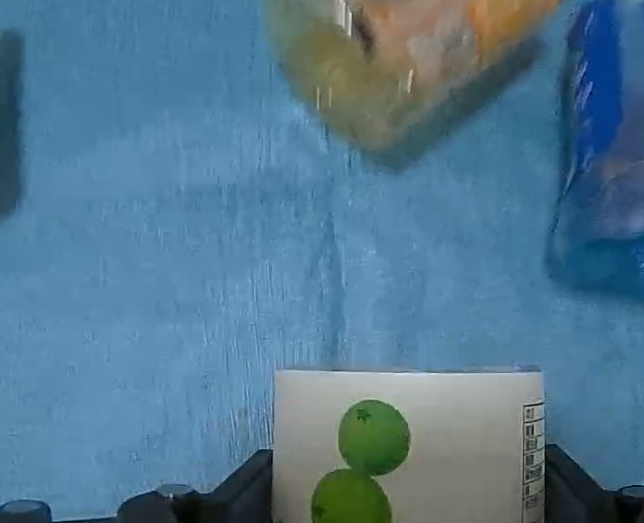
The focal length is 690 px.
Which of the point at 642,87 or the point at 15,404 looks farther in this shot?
the point at 15,404

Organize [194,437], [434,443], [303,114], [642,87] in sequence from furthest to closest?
[303,114] → [194,437] → [642,87] → [434,443]

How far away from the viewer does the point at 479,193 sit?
0.22 meters

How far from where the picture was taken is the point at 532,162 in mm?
227

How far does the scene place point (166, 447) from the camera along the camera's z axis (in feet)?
0.66

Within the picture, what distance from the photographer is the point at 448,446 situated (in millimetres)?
126

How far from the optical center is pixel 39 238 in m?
0.22

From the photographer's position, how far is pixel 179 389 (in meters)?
0.21

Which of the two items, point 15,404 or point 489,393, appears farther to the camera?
point 15,404

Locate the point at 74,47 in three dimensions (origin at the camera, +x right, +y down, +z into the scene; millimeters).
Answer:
(-92, -79, 235)

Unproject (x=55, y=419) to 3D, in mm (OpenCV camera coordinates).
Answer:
(-85, 48, 203)

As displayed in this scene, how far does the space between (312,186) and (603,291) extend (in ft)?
0.33

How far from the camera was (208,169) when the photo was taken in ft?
0.73

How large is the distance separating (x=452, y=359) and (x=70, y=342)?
0.395 feet

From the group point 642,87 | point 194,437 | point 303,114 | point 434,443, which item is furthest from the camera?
point 303,114

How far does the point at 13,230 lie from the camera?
21.7 centimetres

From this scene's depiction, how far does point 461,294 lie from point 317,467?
3.99 inches

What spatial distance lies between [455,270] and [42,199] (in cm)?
14.0

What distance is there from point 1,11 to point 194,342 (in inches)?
6.09

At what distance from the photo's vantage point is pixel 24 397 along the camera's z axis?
204mm

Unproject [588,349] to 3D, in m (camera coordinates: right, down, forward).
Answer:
(0.086, 0.028, 0.211)

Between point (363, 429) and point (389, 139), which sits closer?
point (363, 429)

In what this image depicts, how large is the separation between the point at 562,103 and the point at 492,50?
0.159 ft
